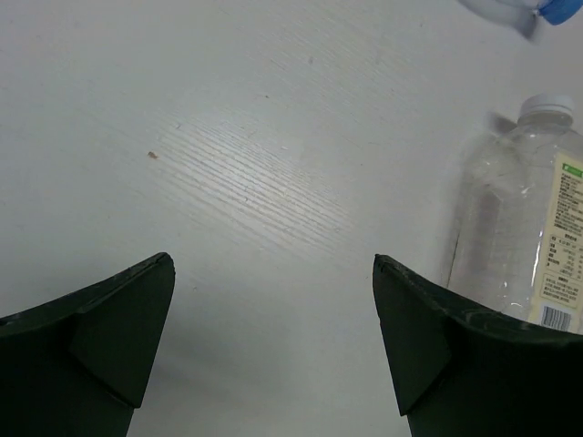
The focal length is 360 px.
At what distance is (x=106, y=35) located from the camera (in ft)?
0.851

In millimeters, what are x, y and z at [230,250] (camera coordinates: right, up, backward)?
(-41, -22, -276)

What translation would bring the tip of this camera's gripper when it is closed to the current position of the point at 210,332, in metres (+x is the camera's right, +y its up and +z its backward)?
(-0.050, -0.067, -0.119)

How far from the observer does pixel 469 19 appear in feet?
1.139

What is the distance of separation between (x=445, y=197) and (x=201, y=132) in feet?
0.739

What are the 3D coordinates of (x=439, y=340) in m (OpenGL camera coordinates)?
(0.037, -0.028, -0.085)

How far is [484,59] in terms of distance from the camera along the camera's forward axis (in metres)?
0.350

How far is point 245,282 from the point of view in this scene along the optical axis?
10.92 inches

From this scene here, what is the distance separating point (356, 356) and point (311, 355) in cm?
4.1

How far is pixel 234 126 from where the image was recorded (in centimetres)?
28.1

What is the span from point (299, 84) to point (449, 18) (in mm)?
174

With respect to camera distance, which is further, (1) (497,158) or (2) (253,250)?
(1) (497,158)

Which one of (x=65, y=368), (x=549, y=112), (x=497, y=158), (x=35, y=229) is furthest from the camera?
(x=497, y=158)

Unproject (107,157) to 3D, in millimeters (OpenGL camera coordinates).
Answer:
(-127, 47, -256)

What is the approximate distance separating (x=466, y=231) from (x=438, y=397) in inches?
11.08

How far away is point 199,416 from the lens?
263 millimetres

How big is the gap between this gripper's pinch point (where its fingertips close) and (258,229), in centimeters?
13.4

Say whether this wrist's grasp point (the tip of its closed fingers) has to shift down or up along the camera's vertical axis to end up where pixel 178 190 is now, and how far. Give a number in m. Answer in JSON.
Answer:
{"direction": "up", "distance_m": 0.040}

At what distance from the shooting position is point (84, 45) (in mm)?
255

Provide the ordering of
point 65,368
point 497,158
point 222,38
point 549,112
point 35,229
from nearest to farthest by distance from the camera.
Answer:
1. point 65,368
2. point 35,229
3. point 222,38
4. point 549,112
5. point 497,158

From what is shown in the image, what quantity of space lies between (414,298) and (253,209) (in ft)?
0.638

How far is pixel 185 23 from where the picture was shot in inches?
10.82

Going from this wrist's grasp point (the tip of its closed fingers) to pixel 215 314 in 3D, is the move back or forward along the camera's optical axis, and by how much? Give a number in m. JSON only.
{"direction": "forward", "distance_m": 0.121}

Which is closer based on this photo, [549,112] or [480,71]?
[549,112]

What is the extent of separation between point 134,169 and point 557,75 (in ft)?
1.417

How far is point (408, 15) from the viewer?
32.9 cm
